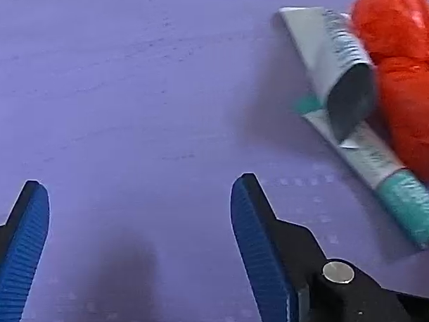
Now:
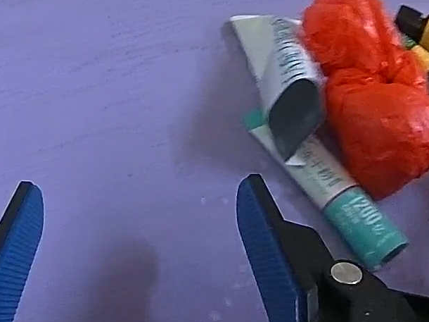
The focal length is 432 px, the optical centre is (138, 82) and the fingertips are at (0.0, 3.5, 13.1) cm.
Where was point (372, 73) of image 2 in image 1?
[419, 62]
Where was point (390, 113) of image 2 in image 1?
out of view
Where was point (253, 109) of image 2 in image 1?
[306, 95]
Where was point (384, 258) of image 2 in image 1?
out of view
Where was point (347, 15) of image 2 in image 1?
[397, 6]
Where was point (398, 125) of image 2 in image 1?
out of view
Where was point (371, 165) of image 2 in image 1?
[419, 148]
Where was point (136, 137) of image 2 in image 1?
[192, 121]
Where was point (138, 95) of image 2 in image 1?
[192, 81]
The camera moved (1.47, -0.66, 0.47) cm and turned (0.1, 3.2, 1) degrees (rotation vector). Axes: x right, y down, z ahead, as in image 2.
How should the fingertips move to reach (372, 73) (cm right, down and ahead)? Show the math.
Same point in image 1: (419, 62)
Lens distortion: too large to triangulate
Depth by eye ≈ 15.2 cm
Right of the camera ≈ 9.2 cm
Down from the camera ≈ -0.4 cm
From the fingertips = (right, down, depth) − fingertips = (9.2, -0.4, 15.2) − (0.0, 3.5, 13.1) = (9.2, -3.9, 2.1) cm
Between the fingers? no
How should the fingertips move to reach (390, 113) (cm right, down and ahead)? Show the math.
Same point in image 1: out of view, so can't triangulate
Depth by eye ≈ 13.8 cm
Right of the camera ≈ 9.2 cm
Down from the camera ≈ 1.1 cm
From the fingertips = (right, down, depth) − fingertips = (9.2, 1.1, 13.8) − (0.0, 3.5, 13.1) = (9.2, -2.4, 0.7) cm
Between the fingers? no
